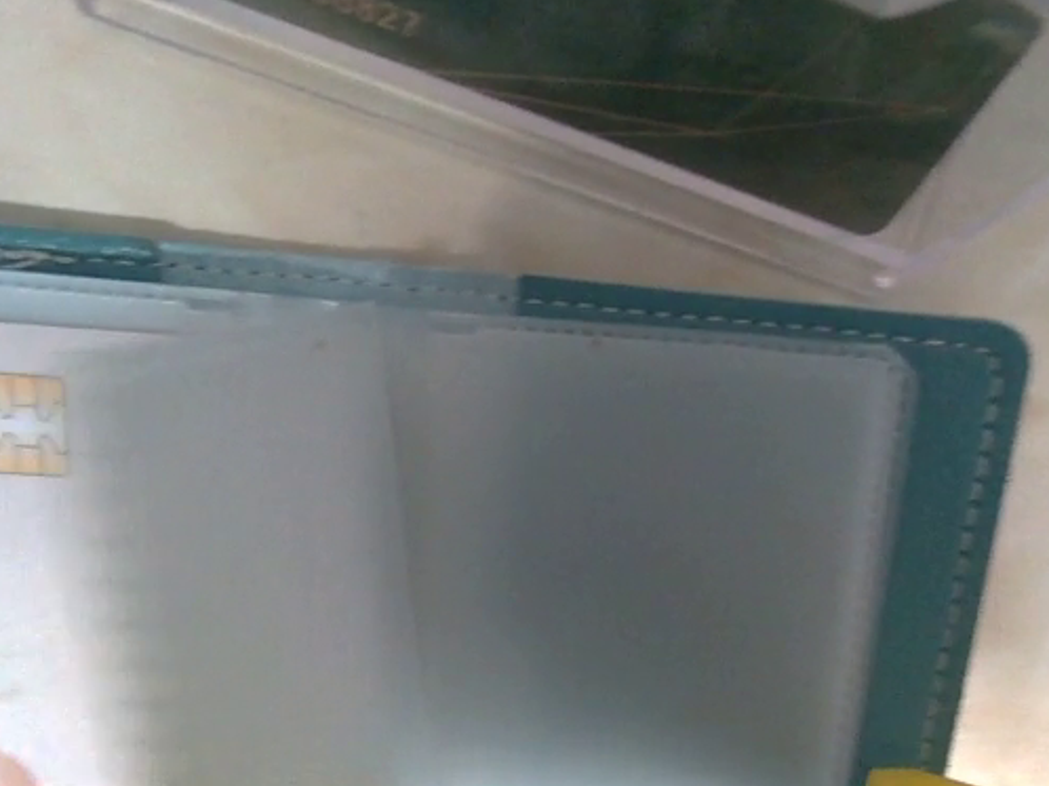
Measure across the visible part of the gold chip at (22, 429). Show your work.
True span ≈ 1.1 cm
Endpoints: (22, 374), (22, 475)
Span in pixels = 475 - 374 = 101 px
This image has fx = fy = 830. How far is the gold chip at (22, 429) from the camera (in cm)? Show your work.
Depth = focal length × true span / span in pixels = 830 × 1.1 / 101 = 9.0 cm
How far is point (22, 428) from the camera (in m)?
0.092
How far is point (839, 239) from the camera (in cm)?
10.9
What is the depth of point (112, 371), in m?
0.094
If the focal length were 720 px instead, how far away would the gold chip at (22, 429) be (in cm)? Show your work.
Depth = focal length × true span / span in pixels = 720 × 1.1 / 101 = 7.8 cm
